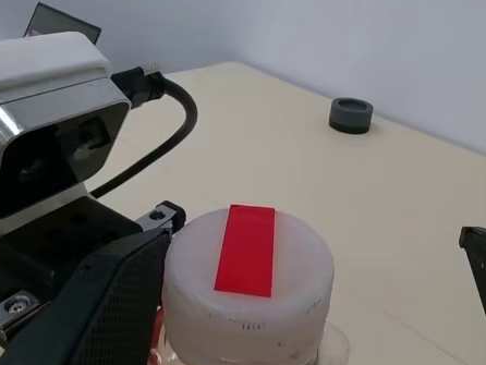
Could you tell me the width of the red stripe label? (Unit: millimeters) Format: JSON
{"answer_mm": 11}
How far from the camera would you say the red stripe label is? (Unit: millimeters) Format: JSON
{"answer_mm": 95}
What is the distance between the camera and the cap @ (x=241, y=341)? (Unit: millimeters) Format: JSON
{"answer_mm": 87}
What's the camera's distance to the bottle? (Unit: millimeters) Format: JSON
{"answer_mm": 91}
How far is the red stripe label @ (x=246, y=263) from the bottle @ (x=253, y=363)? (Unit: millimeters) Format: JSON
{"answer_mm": 21}
